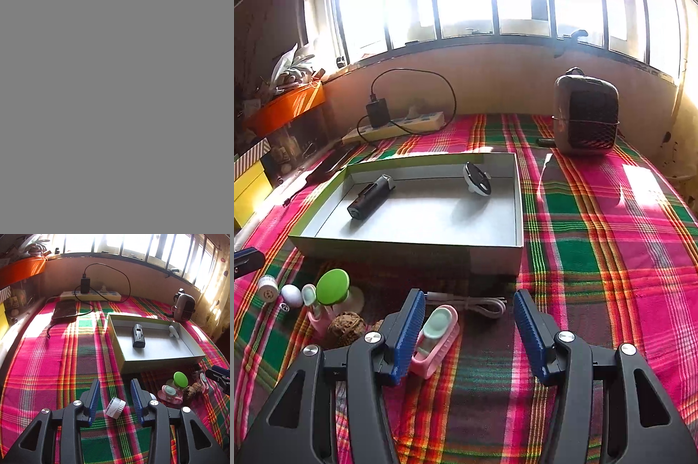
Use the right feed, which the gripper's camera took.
which one is more distant the clip located at (436,339) or the surface at (440,206) Answer: the surface at (440,206)
which one is more distant the surface at (546,237) or the surface at (626,116) Answer: the surface at (626,116)
which one is more distant the surface at (355,321) or the surface at (465,111) Answer: the surface at (465,111)
